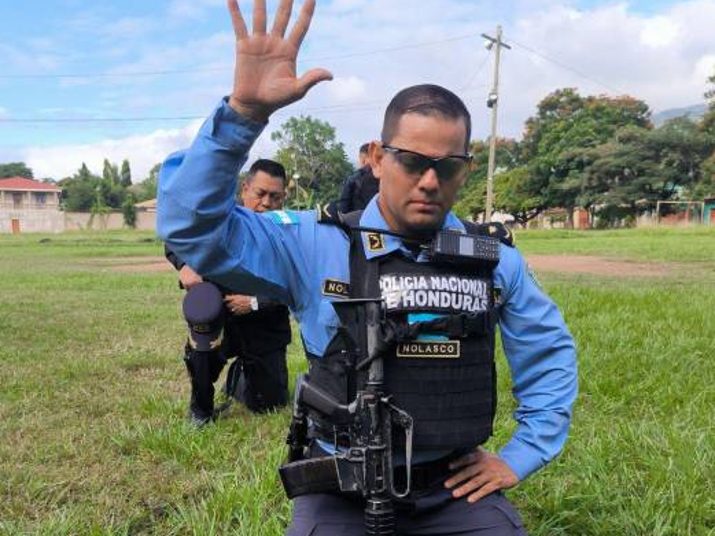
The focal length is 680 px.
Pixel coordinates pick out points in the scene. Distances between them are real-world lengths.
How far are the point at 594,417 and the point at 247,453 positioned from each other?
1903mm

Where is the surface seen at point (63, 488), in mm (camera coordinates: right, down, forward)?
(-1299, 978, 3009)

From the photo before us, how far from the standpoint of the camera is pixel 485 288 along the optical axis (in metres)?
2.01

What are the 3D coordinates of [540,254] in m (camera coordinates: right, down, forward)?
(5.33, -0.40, 19.75)

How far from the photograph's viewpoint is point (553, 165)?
176 feet

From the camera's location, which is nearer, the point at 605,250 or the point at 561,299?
the point at 561,299

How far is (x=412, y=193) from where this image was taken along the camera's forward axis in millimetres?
1965

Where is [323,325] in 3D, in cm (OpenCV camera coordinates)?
(-10, 17, 199)

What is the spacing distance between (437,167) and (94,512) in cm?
200

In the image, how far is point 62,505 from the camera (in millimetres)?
2870

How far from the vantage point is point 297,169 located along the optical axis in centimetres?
6956

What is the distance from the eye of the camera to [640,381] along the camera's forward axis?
4.26 metres

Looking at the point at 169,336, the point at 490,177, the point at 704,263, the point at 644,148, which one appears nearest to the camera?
the point at 169,336

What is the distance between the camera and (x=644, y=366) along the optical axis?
4.59 metres

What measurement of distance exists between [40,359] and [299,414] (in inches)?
171

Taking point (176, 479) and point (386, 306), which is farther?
point (176, 479)

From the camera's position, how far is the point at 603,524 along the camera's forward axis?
8.36 ft

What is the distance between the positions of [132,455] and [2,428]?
2.97 ft

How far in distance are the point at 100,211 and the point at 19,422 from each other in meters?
58.7

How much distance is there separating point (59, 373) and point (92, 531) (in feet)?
9.14

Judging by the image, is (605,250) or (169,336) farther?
(605,250)

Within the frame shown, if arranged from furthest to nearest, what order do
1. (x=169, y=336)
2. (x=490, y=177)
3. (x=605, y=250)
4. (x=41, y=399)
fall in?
(x=490, y=177)
(x=605, y=250)
(x=169, y=336)
(x=41, y=399)

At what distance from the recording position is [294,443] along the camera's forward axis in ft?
6.69
